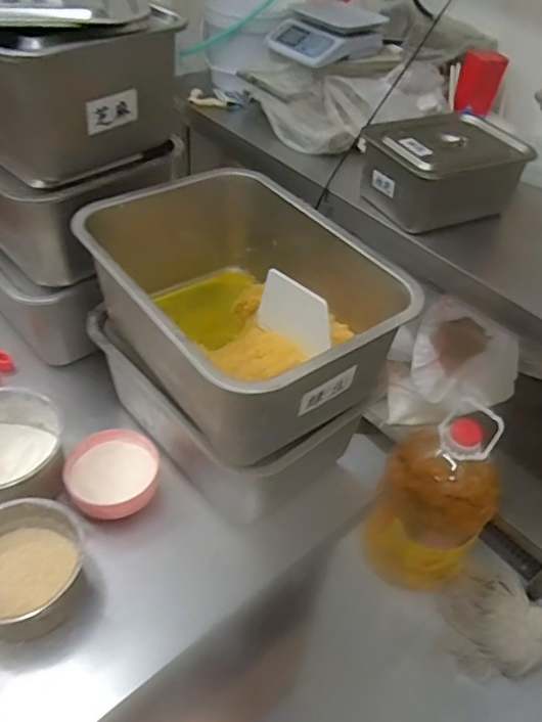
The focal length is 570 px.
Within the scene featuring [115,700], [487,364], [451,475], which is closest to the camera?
[115,700]

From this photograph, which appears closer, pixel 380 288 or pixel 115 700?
pixel 115 700

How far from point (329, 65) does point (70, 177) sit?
0.99 meters

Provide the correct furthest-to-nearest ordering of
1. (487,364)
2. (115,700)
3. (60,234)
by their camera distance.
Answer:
(487,364) → (60,234) → (115,700)

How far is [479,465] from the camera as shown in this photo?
124.1cm

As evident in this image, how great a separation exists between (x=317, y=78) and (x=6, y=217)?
0.98 meters

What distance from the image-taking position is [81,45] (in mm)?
611

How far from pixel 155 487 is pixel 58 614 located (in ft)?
0.56

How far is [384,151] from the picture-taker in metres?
1.24

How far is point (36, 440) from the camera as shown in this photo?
738mm

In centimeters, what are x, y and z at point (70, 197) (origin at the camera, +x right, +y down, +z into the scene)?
(-23.9, -19.4, 68.3)

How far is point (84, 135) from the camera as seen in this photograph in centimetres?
67.6

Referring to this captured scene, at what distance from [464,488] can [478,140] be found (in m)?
0.77

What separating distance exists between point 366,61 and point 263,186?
37.76 inches

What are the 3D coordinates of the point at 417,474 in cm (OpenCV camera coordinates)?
(31.7, 24.4, 124.3)

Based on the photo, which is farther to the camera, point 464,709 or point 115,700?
point 464,709

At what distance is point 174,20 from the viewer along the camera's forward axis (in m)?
0.71

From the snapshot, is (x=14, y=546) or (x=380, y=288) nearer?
(x=14, y=546)

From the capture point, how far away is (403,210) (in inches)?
48.13

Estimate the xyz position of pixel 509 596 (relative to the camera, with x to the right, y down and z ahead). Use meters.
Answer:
(0.555, 0.548, 1.336)

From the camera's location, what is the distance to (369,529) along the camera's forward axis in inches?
50.50

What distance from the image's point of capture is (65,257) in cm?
74.8

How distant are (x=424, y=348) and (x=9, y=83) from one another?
111.5 cm
